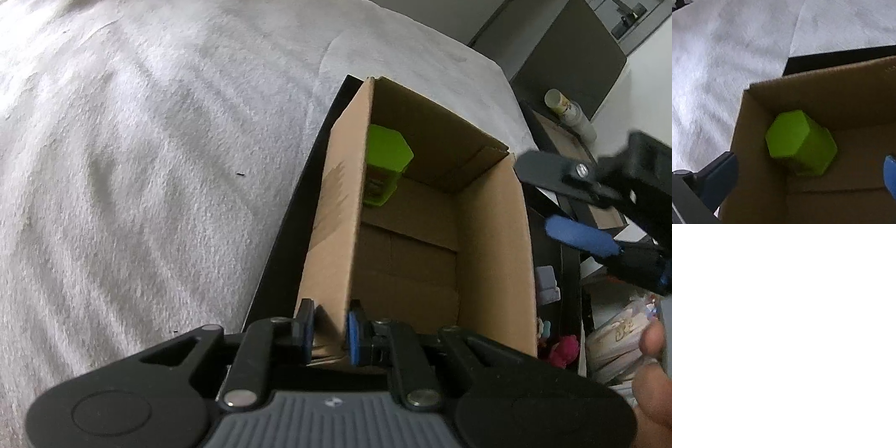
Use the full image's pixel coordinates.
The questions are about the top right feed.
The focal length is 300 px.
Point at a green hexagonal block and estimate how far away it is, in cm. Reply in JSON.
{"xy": [802, 143], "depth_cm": 25.1}
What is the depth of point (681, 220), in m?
0.06
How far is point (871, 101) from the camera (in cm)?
25.8
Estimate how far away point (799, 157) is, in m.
0.26
